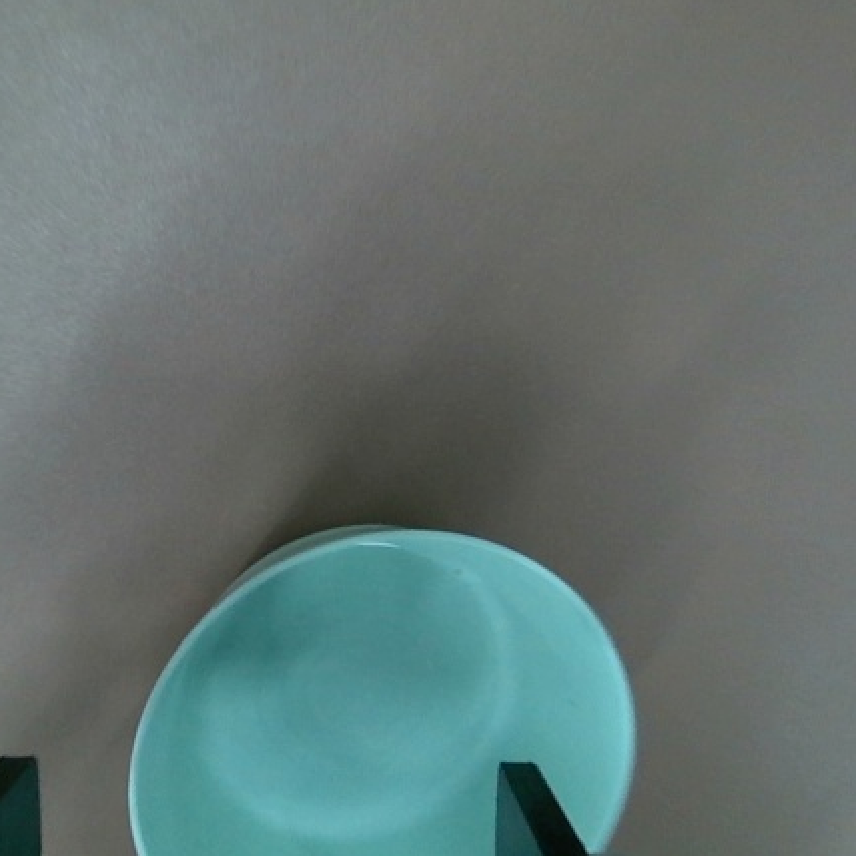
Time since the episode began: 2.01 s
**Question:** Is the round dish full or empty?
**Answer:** Empty

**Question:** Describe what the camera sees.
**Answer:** A round turquoise dish sits on a plain grey-brown surface, partly cut off by the bottom of the view. Two dark gripper fingertips show along the bottom edge, one at the left corner and one in front of the dish. The rest of the surface is bare, with soft shadows across it.

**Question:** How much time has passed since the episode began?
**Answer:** 2.01 seconds have passed since the episode began.

**Question:** How far to the left or right of where the gripper is pointing is the bowl at pixel (375, 716)? Reply in plain English.
**Answer:** I need to move sideways to line up with the bowl at pixel (375, 716), and the move is 2.6 centimetres to the right.

**Question:** How far forward, along the gripper's axis, is the bowl at pixel (375, 716) from the tips of the jaws? Reply in plain English.
**Answer:** The approach-axis offset between the TCP and the bowl at pixel (375, 716) is 5.4 centimetres.

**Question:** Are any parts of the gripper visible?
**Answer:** Yes, its dark fingertips can be seen.

